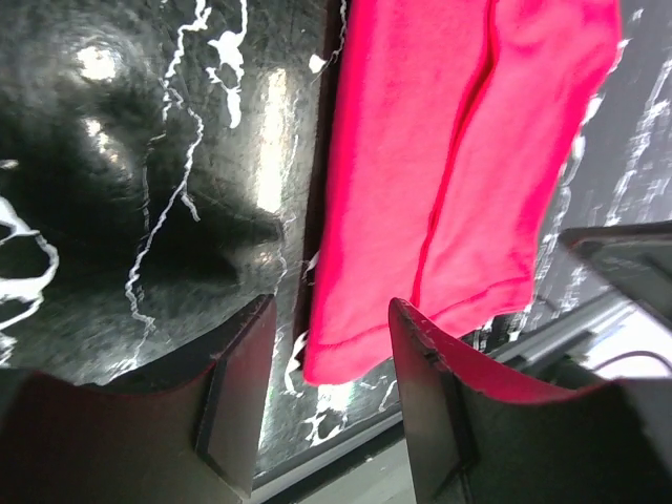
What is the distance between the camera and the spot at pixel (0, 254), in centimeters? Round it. About 10 centimeters.
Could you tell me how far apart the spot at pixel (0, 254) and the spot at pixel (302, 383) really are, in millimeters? I get 136 millimeters.
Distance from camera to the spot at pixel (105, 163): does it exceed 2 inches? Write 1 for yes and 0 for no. 1
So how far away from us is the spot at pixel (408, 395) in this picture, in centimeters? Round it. 12 centimeters.
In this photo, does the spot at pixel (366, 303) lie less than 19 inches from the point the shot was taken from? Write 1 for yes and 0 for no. 1
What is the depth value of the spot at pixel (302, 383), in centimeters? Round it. 20 centimeters, roughly.
